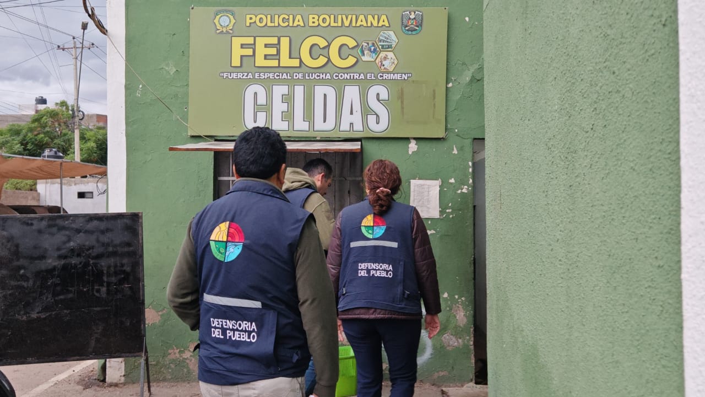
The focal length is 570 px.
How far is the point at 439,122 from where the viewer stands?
5.33 metres

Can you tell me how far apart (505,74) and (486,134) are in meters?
0.54

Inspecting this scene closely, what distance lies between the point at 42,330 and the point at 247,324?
3018 millimetres

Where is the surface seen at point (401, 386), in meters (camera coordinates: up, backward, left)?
(-1.13, -3.45, -0.29)

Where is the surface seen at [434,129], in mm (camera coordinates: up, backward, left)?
(641, -5328, -763)

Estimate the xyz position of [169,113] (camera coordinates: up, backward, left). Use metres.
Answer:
(0.80, -5.41, 1.72)

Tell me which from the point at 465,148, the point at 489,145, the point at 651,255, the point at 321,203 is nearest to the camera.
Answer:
the point at 651,255

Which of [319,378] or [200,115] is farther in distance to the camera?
[200,115]

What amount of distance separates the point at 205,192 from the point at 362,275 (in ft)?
8.02

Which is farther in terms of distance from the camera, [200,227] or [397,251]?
[397,251]

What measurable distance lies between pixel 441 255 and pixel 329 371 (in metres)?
3.30

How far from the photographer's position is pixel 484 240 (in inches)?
257

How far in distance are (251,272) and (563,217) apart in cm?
117

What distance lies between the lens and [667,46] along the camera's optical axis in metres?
1.37

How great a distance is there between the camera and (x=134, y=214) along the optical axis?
178 inches

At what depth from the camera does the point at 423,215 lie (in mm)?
5348

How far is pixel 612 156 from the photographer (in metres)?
1.66

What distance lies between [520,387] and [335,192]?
3609mm

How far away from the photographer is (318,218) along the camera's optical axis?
4078mm

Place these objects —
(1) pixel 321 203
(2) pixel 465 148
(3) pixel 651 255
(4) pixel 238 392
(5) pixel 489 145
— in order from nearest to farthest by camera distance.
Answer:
(3) pixel 651 255 < (4) pixel 238 392 < (5) pixel 489 145 < (1) pixel 321 203 < (2) pixel 465 148

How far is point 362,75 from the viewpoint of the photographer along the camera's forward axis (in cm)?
532

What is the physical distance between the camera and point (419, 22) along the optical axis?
532cm

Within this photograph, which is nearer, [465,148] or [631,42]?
[631,42]
